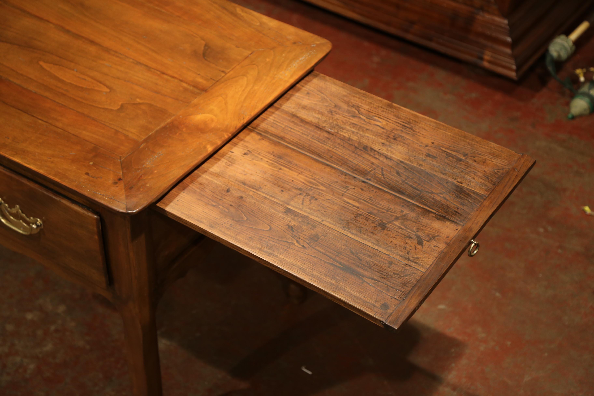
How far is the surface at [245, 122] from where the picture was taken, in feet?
6.2
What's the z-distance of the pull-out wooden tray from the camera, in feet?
5.8
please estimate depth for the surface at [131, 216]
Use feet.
5.6
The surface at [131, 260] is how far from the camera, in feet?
5.9
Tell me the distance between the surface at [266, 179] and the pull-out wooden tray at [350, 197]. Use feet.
0.5
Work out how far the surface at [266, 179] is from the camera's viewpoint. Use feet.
5.9
